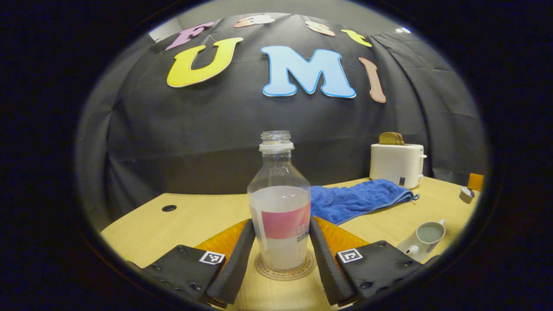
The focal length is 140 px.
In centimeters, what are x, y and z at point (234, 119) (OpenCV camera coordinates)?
(-13.7, -14.0, 41.7)

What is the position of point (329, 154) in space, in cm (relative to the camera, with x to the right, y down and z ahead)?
(18.7, -1.1, 46.8)

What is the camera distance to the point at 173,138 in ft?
1.299

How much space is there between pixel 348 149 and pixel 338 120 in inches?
5.07

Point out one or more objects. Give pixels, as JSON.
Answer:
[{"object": "clear plastic water bottle", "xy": [281, 203]}, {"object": "round wooden coaster", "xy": [286, 268]}, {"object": "open white teapot", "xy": [425, 239]}]

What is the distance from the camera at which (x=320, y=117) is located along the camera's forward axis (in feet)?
1.474

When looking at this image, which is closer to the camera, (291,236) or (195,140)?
(291,236)

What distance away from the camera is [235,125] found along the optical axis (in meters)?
0.419

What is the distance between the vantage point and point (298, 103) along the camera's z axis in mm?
435

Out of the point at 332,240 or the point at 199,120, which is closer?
the point at 332,240

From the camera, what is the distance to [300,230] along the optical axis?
10.2 cm

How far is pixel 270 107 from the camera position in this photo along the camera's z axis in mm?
426

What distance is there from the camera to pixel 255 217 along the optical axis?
10.5cm

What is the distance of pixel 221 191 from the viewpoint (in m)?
0.454

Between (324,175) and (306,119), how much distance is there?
23.3 centimetres

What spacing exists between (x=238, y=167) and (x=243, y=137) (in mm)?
115

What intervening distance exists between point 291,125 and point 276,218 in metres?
0.390
